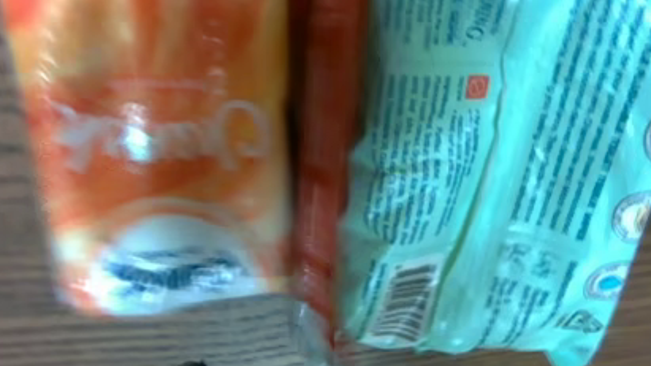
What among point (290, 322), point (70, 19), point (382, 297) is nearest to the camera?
point (70, 19)

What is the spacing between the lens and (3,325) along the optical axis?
145 mm

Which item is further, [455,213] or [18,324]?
[18,324]

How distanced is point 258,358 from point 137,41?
0.099 metres

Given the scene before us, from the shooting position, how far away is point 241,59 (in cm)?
10.1

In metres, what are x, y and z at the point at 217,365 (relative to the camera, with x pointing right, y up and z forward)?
(-0.032, -0.055, 0.155)

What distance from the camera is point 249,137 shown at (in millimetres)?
107

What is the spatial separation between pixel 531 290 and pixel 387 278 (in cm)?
3.4

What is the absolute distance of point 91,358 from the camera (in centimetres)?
15.1

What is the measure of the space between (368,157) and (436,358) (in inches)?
3.23

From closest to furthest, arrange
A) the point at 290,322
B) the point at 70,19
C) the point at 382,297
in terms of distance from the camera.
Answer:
1. the point at 70,19
2. the point at 382,297
3. the point at 290,322

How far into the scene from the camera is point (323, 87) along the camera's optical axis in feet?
0.343

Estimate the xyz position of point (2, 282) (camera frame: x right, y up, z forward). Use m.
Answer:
(-0.087, -0.027, 0.141)

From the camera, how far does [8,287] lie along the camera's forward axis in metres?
0.141

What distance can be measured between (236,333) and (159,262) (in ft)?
0.157

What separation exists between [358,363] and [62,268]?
0.293ft

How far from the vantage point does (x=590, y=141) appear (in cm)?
10.5

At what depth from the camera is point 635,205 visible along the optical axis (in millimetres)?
106

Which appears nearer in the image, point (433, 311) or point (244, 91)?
point (244, 91)

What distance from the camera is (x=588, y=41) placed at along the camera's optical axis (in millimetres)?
101

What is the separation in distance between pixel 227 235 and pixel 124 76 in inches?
1.50

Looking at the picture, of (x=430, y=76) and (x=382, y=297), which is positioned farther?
(x=382, y=297)

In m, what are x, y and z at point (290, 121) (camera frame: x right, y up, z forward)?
(-0.007, 0.013, 0.109)
